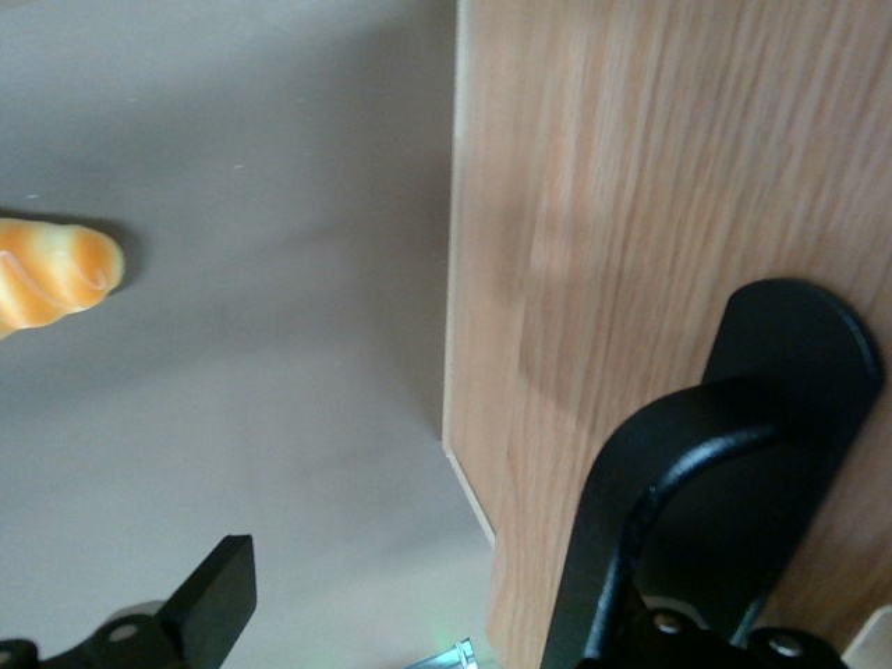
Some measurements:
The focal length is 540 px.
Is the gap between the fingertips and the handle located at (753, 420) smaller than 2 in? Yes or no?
no
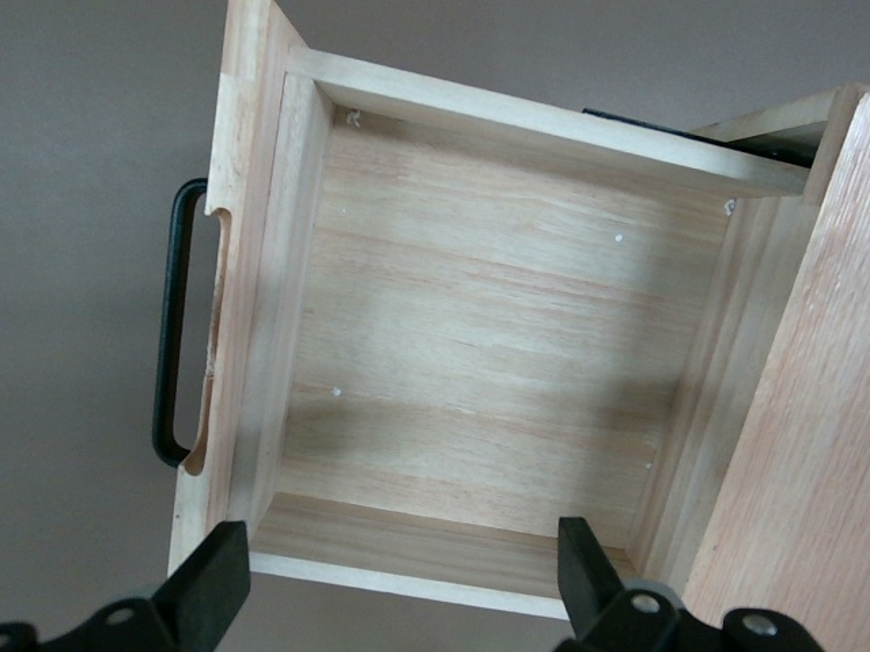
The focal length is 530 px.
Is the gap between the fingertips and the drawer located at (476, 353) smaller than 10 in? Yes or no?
yes
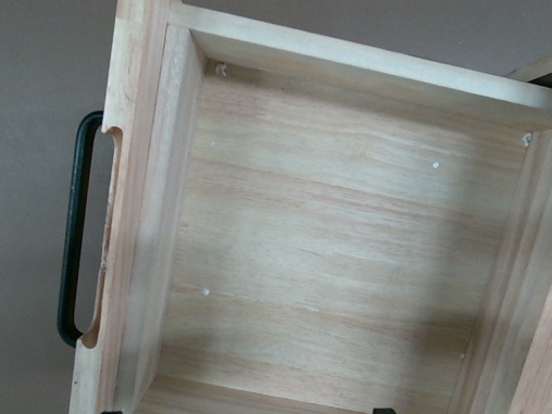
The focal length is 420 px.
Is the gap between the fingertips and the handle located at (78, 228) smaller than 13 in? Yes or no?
yes
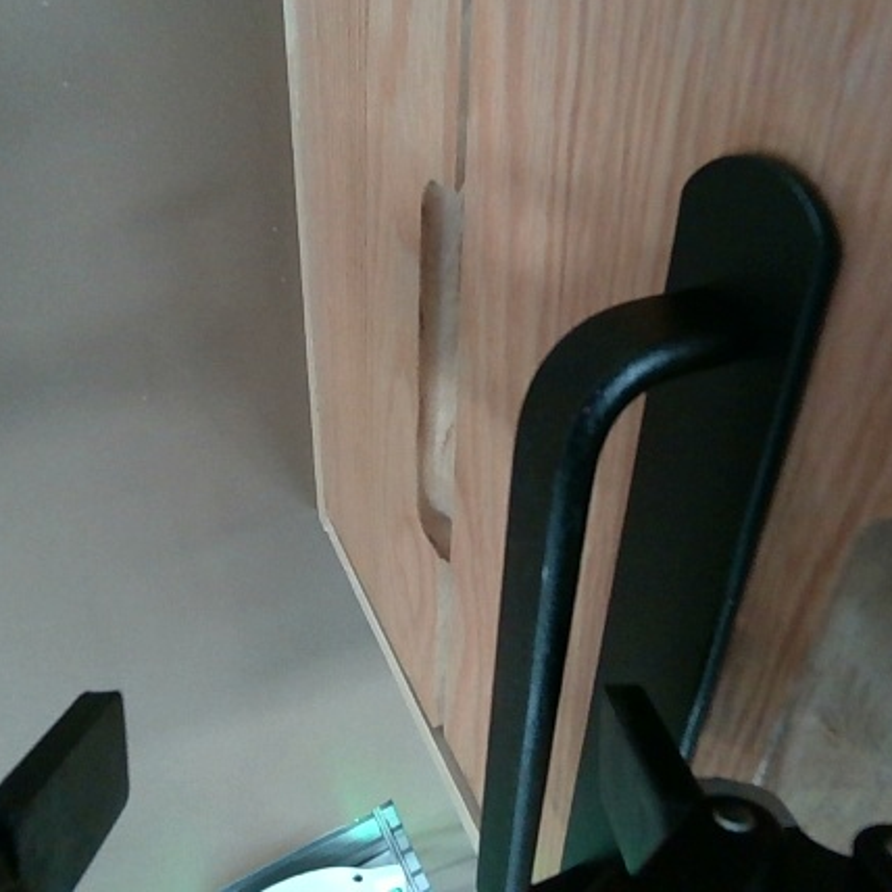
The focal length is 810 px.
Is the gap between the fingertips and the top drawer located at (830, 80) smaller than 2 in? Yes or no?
no
